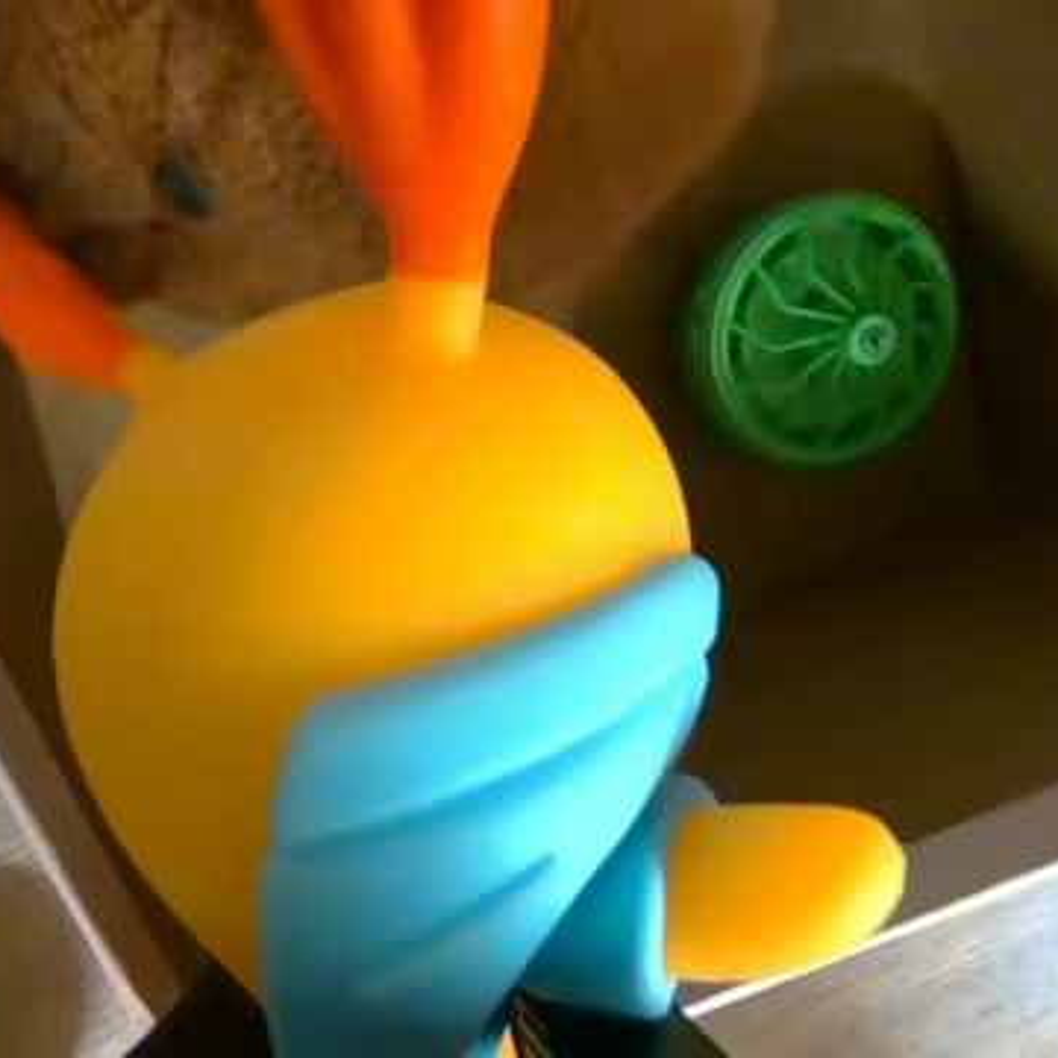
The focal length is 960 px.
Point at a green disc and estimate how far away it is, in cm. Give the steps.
Pixel: (821, 342)
Edge pixels: (822, 195), (822, 465)
Size in the image = 465 − 195 = 270 px
Actual size ≈ 5.0 cm
Distance = focal length × actual size ÷ size in the image = 960 × 5.0 ÷ 270 = 17.8 cm
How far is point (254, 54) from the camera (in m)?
0.11
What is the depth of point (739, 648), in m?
0.20
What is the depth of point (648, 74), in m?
0.11
